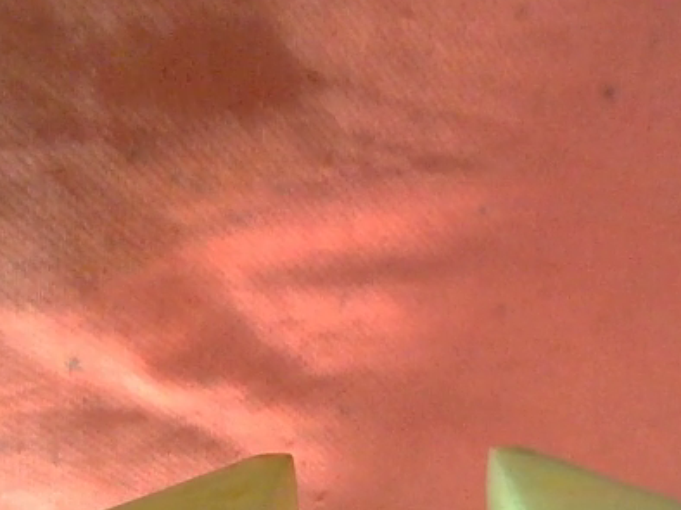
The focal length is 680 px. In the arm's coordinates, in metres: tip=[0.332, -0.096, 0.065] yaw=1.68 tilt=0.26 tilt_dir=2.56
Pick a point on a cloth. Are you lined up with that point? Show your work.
Cloth: at (382, 151)
Going straight down, the gripper lands at: (349, 341)
Offset right in the picture: about 0.007 m
Offset up in the picture: about 0.040 m
Picture right, in the arm's axes = (cos(yaw), sin(yaw)) = (cos(1.68), sin(1.68)) = (-0.109, 0.994)
Picture up, in the arm's axes = (-sin(yaw), cos(yaw)) = (-0.994, -0.109)
Move = offset right * picture right + offset up * picture up = 0.007 * (-0.109, 0.994) + 0.040 * (-0.994, -0.109) = (-0.041, 0.003) m
Goal = tip + move = (0.332, -0.096) + (-0.041, 0.003) = (0.291, -0.093) m
Distance to move = sqrt((-0.041)^2 + 0.003^2) = 0.041 m
Lined up (within 0.02 m)? 0.041 >= 0.02, so no
